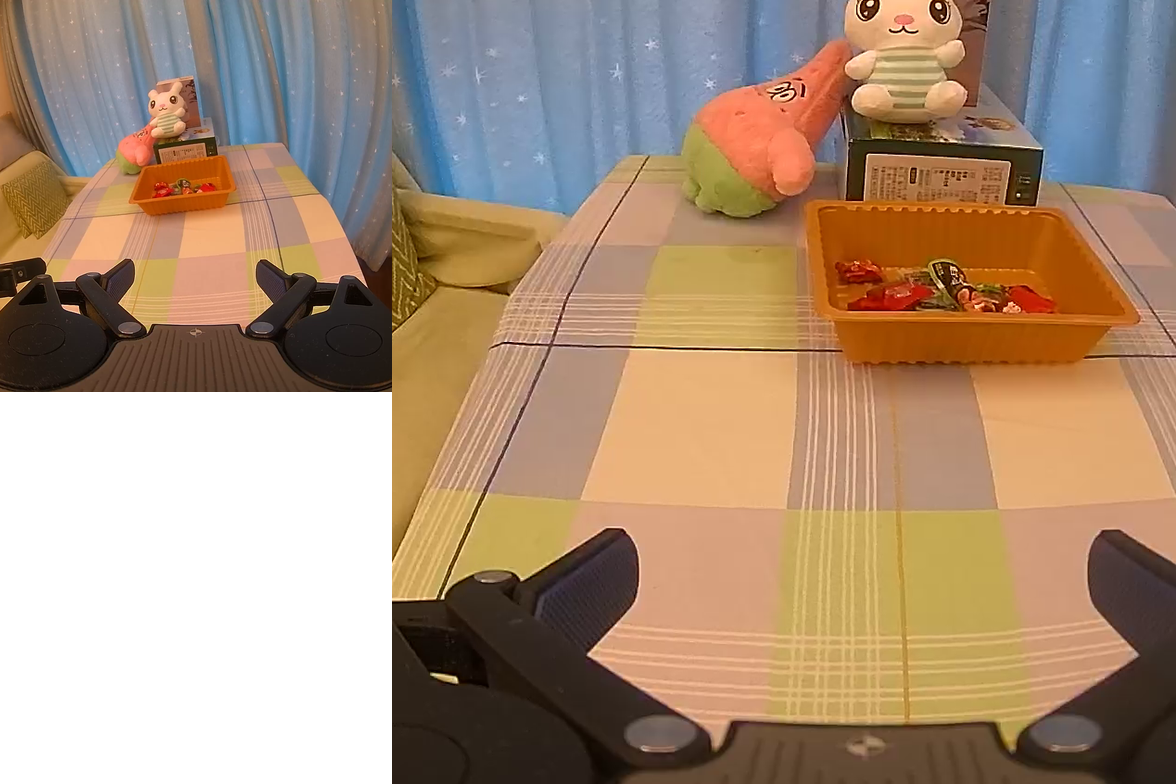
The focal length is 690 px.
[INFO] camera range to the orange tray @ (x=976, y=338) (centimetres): 54.8
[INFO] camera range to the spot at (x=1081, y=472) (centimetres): 49.1
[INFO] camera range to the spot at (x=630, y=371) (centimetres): 58.1
